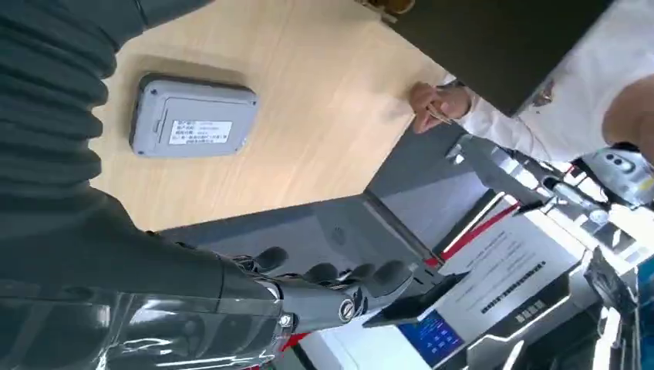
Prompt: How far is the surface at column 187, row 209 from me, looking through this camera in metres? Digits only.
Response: 0.460

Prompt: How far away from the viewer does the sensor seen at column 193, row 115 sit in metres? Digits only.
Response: 0.334

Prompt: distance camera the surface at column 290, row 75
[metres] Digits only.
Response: 0.413

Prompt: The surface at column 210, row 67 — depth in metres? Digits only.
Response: 0.337

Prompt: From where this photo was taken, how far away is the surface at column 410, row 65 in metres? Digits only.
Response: 0.568

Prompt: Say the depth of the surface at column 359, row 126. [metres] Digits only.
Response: 0.603

